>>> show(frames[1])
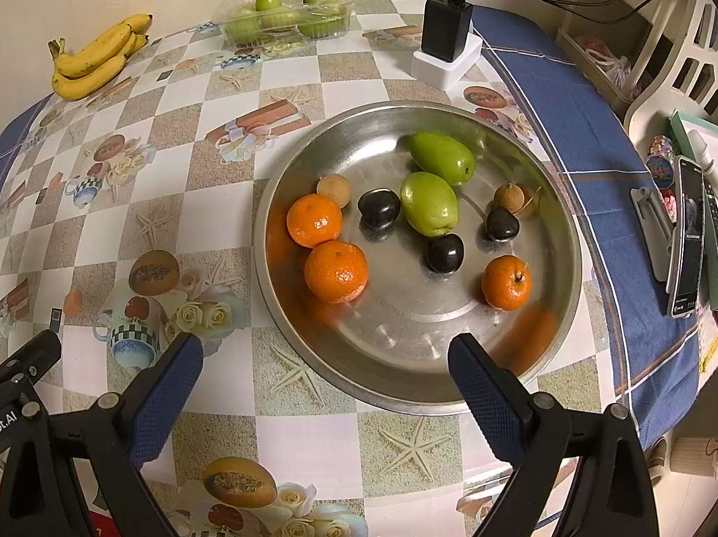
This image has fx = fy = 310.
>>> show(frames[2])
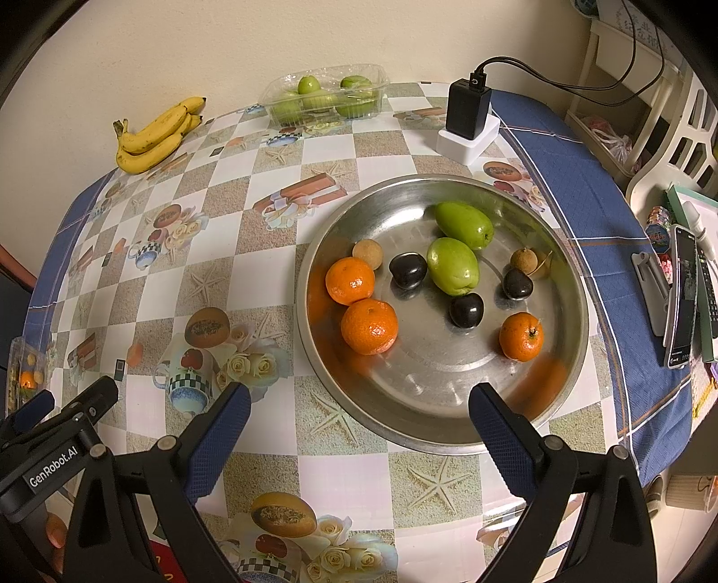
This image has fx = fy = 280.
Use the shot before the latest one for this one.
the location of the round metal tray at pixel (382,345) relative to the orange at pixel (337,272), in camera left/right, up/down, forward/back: 3.0cm to the right, 4.9cm down and 1.2cm forward
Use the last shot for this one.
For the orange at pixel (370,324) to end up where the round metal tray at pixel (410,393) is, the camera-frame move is 3.0cm to the right, 5.2cm down and 1.1cm forward.
